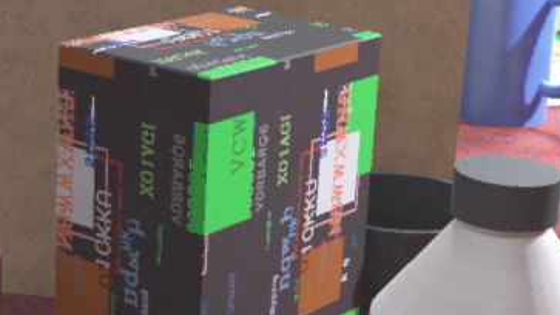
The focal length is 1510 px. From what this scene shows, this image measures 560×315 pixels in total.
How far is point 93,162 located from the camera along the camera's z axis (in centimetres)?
49.6

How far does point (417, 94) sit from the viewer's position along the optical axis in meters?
0.65

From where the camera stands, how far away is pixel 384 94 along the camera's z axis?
651mm

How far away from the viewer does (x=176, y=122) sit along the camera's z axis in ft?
1.55

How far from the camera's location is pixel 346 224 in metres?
0.55

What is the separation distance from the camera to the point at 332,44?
1.695ft

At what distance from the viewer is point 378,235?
22.45 inches

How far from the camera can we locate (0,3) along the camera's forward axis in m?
0.66
